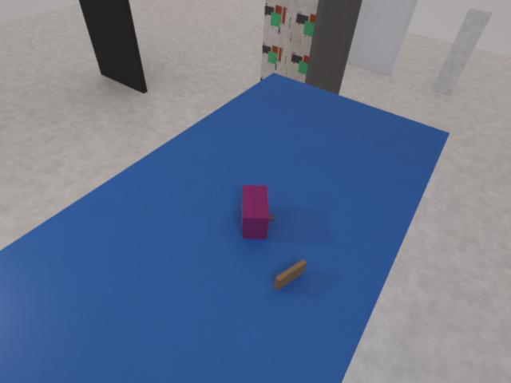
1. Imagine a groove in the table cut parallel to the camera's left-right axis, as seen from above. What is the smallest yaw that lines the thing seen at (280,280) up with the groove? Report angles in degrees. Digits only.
36
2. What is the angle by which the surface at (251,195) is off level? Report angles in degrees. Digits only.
0
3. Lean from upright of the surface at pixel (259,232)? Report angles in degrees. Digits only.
0
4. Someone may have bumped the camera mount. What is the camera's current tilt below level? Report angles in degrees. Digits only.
45
